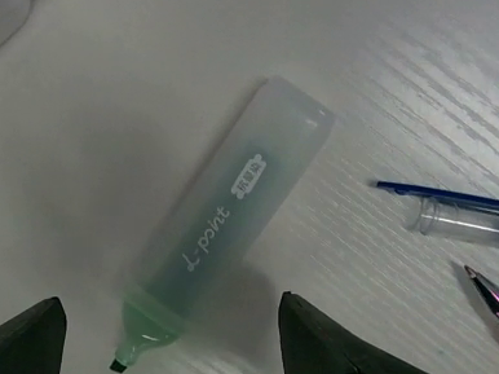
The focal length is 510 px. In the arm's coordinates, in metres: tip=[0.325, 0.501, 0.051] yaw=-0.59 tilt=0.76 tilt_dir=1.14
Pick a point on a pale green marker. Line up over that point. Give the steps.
Pale green marker: at (285, 126)
Spot straight below the gripper: (173, 303)
Offset right in the picture ≈ 0.033 m
Offset up in the picture ≈ 0.051 m
Picture right, in the arm's axes = (cos(yaw), sin(yaw)) = (cos(-0.59), sin(-0.59)) = (0.831, -0.556)
Picture up, in the arm's axes = (-sin(yaw), cos(yaw)) = (0.556, 0.831)
Move = offset right × picture right + offset up × picture up = 0.033 × (0.831, -0.556) + 0.051 × (0.556, 0.831) = (0.056, 0.024) m
Goal = tip + move = (0.325, 0.501) + (0.056, 0.024) = (0.381, 0.525) m
Distance to move = √(0.056² + 0.024²) = 0.061 m
Lined up before the move (within 0.02 m)? 0.061 ≥ 0.02, so no
